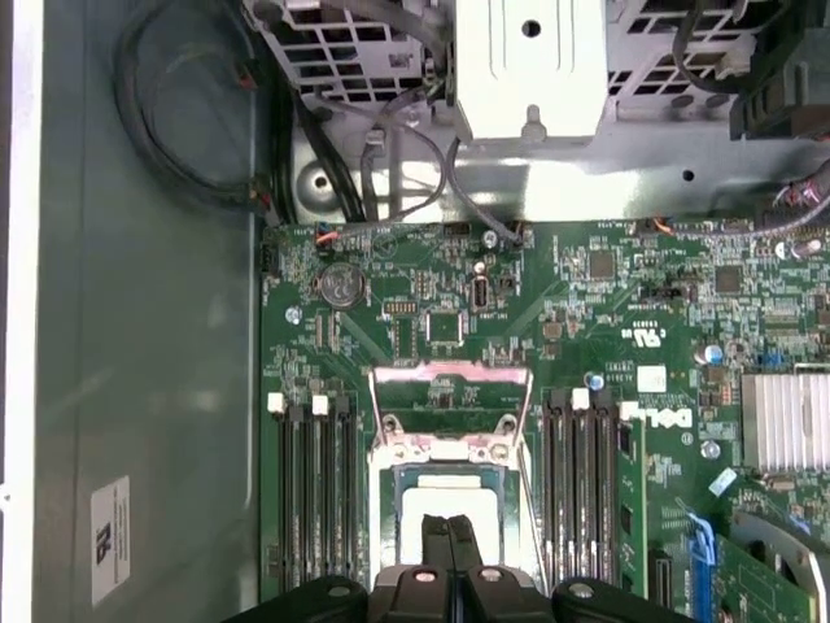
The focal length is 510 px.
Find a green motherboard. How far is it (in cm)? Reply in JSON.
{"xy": [542, 388], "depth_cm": 24.0}
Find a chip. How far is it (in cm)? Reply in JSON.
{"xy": [728, 275], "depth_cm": 23.7}
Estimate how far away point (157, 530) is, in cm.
16.4
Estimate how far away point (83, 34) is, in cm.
13.1
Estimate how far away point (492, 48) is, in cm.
16.5
